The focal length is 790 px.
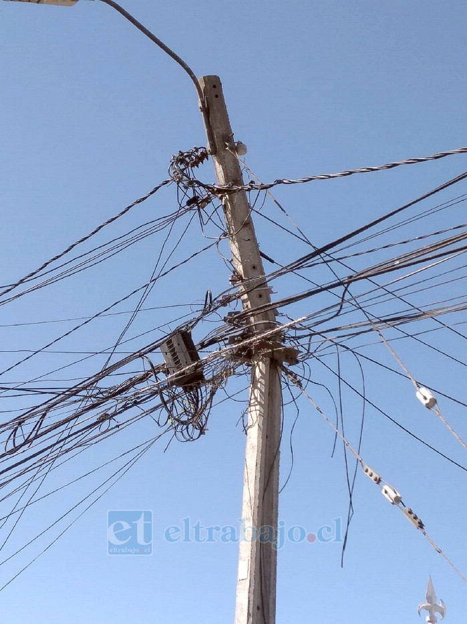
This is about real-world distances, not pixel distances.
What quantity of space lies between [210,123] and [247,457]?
3041 millimetres

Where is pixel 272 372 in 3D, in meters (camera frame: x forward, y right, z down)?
(6.58, 0.33, 0.50)

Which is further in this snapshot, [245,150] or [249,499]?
[245,150]

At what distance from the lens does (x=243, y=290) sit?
682cm

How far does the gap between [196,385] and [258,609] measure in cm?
210

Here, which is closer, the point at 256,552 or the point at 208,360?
the point at 256,552

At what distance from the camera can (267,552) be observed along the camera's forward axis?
18.6 feet

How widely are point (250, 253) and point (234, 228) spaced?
304 millimetres

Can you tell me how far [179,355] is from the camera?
6832mm

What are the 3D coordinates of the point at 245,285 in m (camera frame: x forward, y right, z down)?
(6.80, 0.10, -0.23)

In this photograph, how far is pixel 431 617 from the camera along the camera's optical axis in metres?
5.21

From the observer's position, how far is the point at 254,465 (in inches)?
238

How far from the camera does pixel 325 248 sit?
5.65m

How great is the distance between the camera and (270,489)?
5980 mm

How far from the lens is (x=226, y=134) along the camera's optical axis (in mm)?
7195

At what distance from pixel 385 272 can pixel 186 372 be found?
222 cm

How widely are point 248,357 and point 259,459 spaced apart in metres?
0.99

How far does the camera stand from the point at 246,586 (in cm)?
551

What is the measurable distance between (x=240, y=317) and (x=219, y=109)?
1959mm

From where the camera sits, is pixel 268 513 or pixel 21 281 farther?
pixel 21 281

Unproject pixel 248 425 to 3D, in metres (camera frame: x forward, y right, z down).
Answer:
(6.36, 0.12, 0.91)
